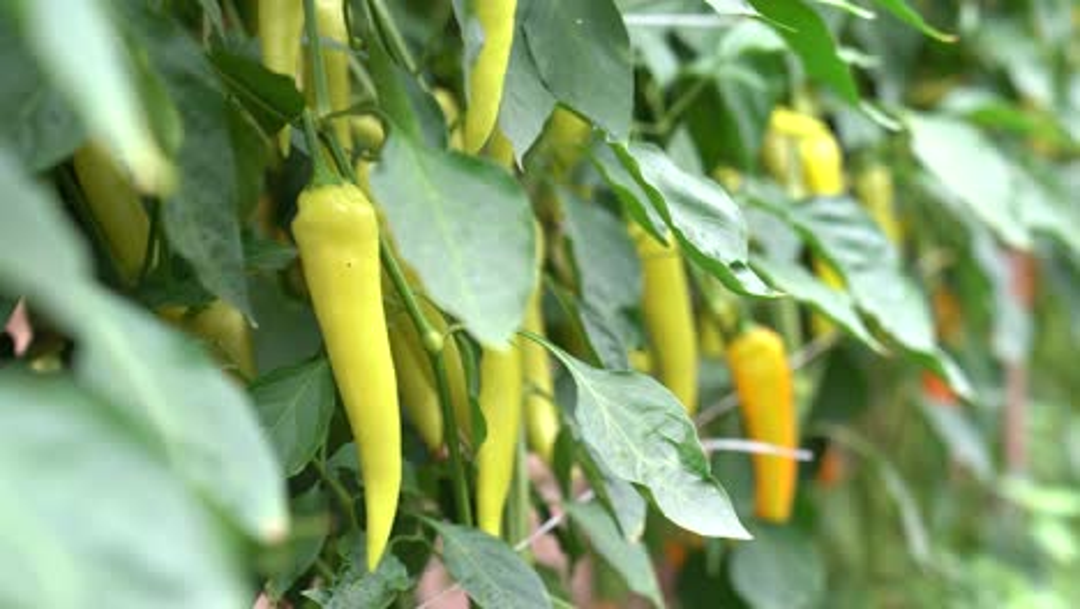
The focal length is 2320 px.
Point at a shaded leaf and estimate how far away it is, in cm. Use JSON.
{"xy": [460, 234], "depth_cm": 79.4}
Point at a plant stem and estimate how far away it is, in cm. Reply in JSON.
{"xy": [439, 379], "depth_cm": 96.4}
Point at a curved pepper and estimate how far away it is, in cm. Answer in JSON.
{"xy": [354, 337], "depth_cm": 89.3}
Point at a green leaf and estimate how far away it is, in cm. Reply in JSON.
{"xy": [183, 409], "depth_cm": 64.5}
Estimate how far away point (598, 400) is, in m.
0.949
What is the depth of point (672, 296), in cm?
122.9
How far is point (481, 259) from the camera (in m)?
0.785
